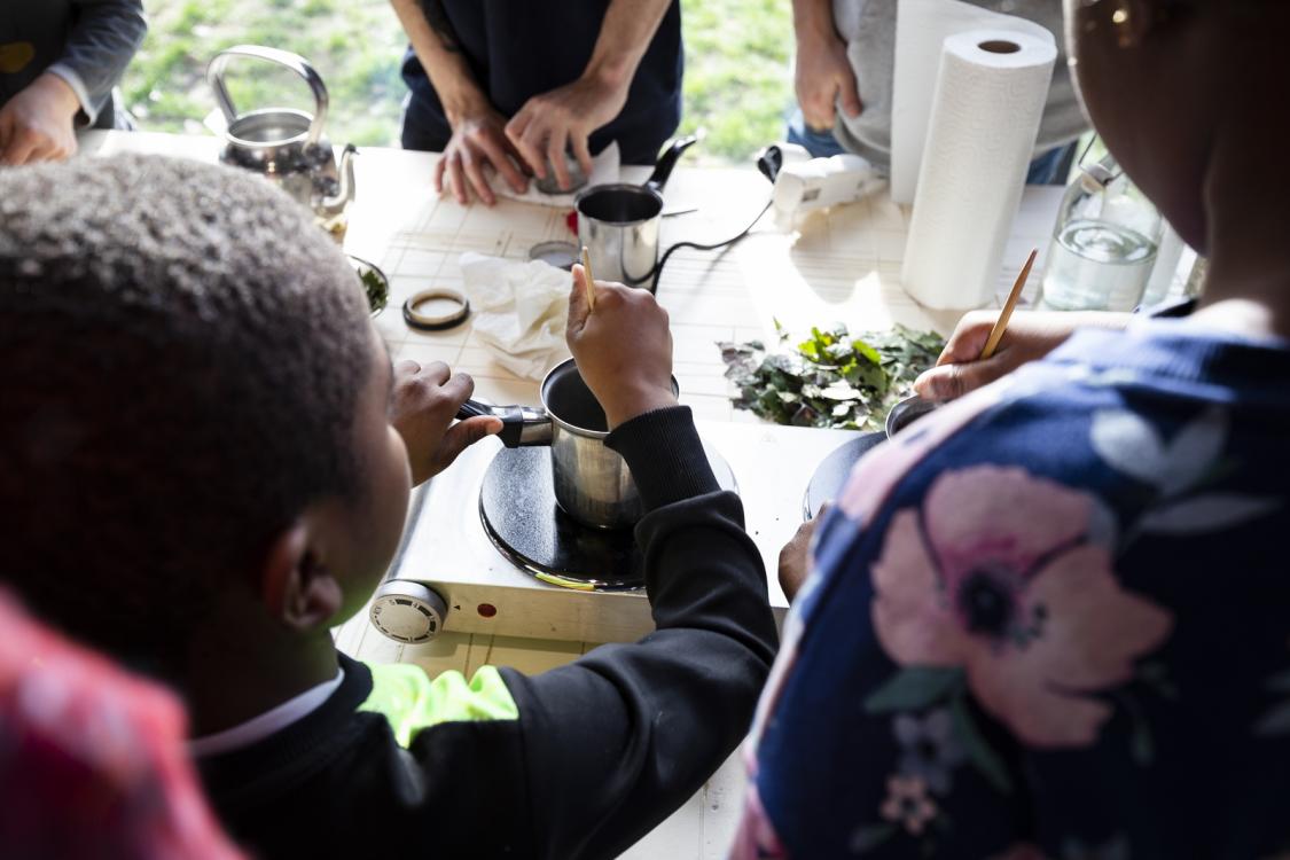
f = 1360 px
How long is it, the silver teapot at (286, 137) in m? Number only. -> 0.20
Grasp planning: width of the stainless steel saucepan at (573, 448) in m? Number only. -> 0.11
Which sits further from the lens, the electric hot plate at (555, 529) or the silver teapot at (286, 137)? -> silver teapot
